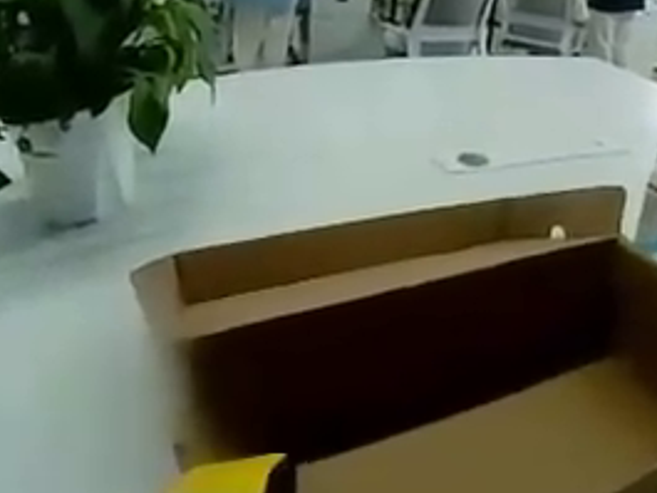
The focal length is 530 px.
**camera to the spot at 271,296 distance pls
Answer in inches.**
15.5 inches

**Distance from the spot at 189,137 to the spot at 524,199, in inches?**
20.6 inches

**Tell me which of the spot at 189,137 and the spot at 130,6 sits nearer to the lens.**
the spot at 130,6

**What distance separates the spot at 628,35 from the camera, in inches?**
118.0 inches

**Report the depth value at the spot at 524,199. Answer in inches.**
16.9 inches

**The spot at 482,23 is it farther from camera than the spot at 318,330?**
yes

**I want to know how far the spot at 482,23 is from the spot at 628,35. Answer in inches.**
56.6 inches

